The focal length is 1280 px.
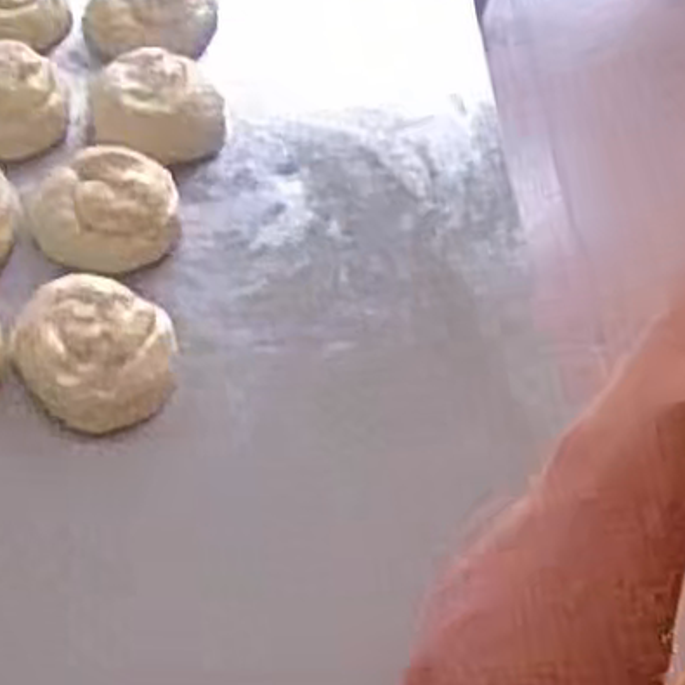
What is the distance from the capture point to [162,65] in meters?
0.798

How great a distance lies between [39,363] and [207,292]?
4.44 inches

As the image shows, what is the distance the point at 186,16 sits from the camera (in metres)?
0.844

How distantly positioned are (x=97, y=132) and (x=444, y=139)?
0.733ft

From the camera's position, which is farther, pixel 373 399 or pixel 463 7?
pixel 463 7

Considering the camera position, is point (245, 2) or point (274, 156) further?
point (245, 2)

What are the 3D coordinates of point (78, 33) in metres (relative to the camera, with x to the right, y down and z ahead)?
(-0.179, -0.210, 0.850)

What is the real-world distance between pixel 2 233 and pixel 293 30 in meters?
0.320

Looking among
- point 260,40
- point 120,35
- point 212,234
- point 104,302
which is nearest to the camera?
point 104,302

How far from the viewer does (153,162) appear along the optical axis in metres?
0.756

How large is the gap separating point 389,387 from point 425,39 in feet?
1.083

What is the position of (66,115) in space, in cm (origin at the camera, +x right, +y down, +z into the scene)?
(-17.1, -14.1, 78.1)

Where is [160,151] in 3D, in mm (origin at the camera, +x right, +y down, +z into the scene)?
(-111, -116, 773)

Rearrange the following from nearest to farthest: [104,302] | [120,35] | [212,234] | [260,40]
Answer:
[104,302], [212,234], [120,35], [260,40]

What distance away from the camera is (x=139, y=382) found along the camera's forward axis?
673mm

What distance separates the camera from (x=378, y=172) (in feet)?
2.660

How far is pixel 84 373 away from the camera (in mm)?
660

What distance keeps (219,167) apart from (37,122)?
11.7cm

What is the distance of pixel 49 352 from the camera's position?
0.664m

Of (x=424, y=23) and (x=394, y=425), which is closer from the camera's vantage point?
(x=394, y=425)

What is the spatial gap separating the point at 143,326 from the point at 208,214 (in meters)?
0.111

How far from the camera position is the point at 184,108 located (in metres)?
0.786

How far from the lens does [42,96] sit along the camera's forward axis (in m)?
0.779
